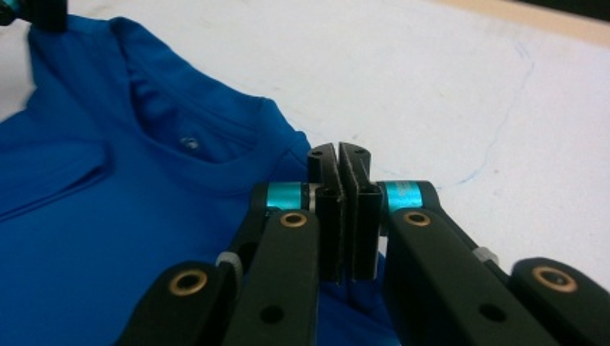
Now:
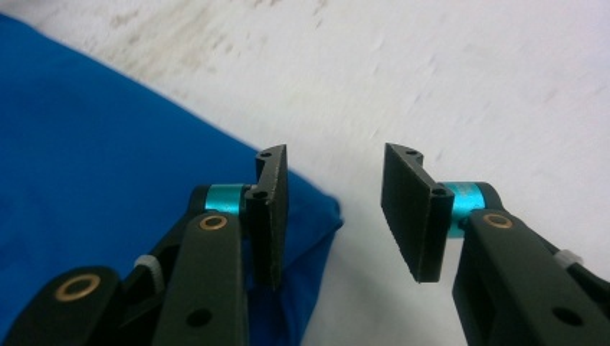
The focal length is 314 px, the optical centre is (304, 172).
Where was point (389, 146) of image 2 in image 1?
on the gripper
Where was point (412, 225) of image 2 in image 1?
on the gripper
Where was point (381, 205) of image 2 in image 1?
out of view
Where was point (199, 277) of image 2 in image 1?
on the gripper
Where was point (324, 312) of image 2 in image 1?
out of view
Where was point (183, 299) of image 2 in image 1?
on the gripper
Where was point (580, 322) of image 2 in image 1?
on the gripper
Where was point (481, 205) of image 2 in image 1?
on the gripper
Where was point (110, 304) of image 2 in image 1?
on the gripper
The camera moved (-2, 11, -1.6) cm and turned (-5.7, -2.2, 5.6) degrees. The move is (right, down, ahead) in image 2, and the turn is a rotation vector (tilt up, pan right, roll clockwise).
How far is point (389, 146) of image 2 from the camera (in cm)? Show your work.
Match in image 1: it moves with the camera, so can't triangulate
Depth ≈ 10.2 cm
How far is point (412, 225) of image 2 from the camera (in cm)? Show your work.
Match in image 1: it moves with the camera, so can't triangulate
Depth ≈ 8.5 cm
